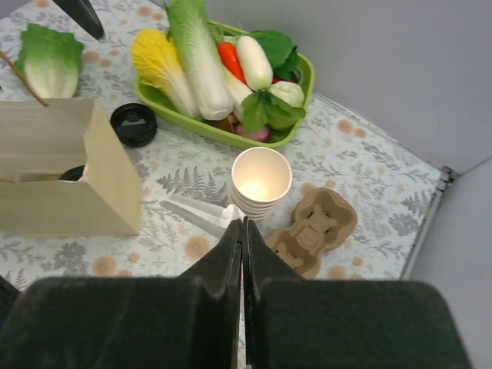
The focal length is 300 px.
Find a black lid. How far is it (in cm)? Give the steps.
Position in the image: (134, 123)
Edges: (124, 104), (146, 143)
Size in pixels = √((146 − 124)² + (143 − 104)²) = 45 px
Physical size ≈ 10.0 cm
Distance from the camera = focal length × physical size / size in pixels = 300 × 10.0 / 45 = 66.7 cm
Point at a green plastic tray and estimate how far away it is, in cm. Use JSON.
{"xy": [231, 140], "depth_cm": 61.8}
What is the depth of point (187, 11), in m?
0.608
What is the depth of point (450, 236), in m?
0.604
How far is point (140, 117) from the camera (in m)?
0.647
